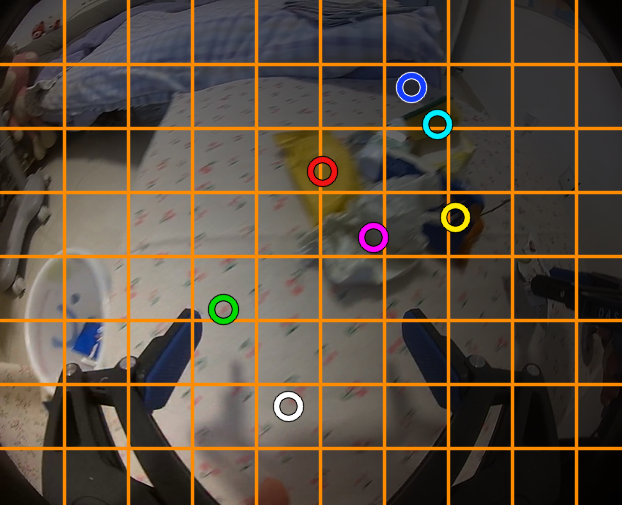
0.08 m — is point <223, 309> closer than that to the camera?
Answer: Nope.
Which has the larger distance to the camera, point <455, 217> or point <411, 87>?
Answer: Point <411, 87>.
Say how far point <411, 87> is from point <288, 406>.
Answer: Approximately 0.479 m.
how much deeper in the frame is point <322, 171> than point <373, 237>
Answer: Approximately 0.057 m.
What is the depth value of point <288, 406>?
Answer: Approximately 0.135 m.
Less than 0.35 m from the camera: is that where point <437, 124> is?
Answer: Yep.
